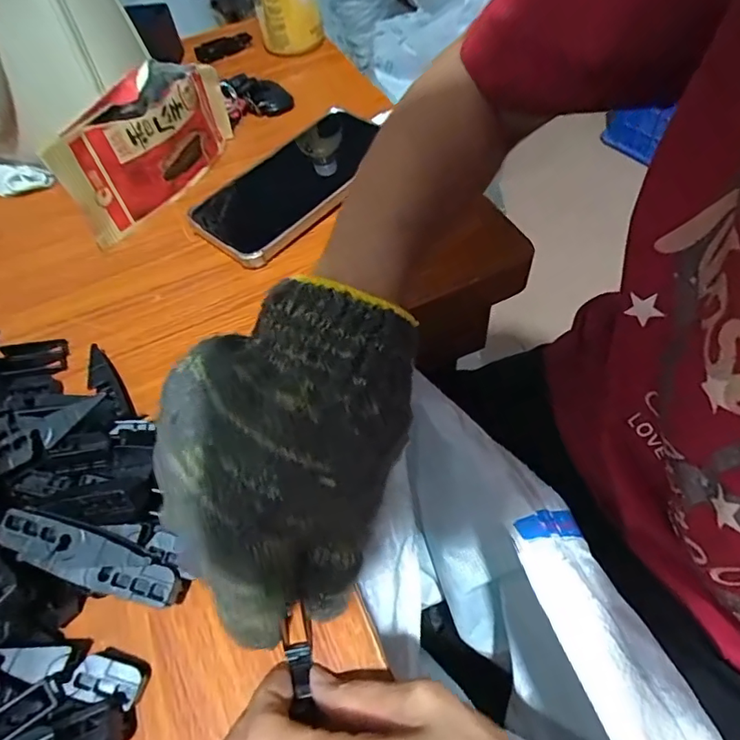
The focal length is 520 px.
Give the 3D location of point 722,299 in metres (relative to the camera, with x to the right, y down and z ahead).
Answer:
(0.142, -0.028, 0.209)

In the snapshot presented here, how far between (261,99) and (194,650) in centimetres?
45.3

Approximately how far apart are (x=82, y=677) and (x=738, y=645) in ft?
1.055

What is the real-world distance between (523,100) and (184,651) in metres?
0.312

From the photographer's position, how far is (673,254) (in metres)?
0.259

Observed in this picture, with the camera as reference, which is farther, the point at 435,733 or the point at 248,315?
the point at 248,315

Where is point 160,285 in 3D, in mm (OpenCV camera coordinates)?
(-149, -60, 368)

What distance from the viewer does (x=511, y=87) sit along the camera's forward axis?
25.9cm

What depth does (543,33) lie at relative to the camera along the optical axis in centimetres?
24.4

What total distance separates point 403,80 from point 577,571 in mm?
969

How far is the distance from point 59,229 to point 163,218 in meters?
0.082

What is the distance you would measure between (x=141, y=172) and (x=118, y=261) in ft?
0.231

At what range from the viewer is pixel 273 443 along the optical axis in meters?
0.160

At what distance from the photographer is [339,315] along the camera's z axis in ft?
0.578

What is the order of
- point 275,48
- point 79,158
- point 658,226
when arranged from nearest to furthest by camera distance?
point 658,226 < point 79,158 < point 275,48

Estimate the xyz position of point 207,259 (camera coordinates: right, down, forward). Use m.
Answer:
(-0.119, -0.081, 0.379)

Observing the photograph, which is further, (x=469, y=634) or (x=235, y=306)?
(x=469, y=634)

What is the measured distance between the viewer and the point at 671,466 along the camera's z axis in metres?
0.270

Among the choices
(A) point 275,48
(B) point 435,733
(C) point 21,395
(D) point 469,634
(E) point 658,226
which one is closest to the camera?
(B) point 435,733

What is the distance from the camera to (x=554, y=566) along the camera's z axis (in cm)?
25.2

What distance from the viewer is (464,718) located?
0.560ft

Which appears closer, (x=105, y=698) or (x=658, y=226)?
(x=105, y=698)

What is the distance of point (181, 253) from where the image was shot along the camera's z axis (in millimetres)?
388
